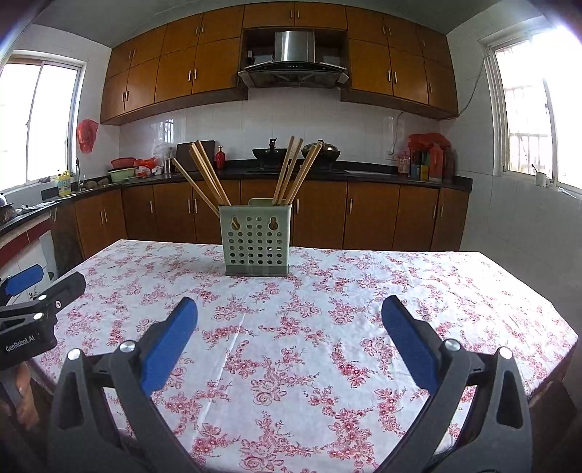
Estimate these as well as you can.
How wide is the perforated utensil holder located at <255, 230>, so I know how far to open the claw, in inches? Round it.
5
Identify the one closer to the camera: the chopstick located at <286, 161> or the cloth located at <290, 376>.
cloth
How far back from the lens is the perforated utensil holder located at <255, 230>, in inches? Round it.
16
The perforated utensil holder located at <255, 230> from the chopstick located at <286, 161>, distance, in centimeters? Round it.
14
